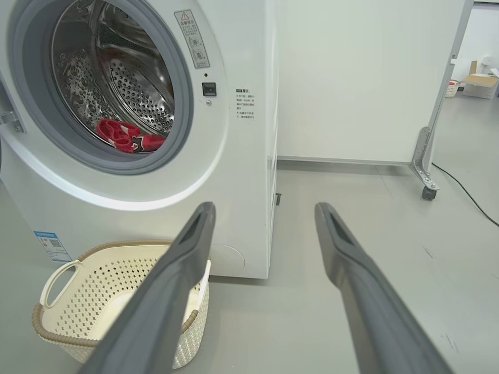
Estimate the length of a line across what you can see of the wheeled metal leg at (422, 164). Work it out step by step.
True size ~ 24.2 cm
Opposite edges: (419, 135), (427, 199)
Apparent size = sqrt((427 - 419)**2 + (199 - 135)**2) = 64 px
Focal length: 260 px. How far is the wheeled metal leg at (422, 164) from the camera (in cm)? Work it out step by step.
Depth = focal length * true size / apparent size = 260 * 24.2 / 64 = 98.3 cm
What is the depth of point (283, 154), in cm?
104.9
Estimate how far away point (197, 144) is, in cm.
43.3
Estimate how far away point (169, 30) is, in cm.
34.8
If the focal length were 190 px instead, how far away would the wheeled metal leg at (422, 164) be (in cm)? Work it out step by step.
Depth = focal length * true size / apparent size = 190 * 24.2 / 64 = 71.8 cm
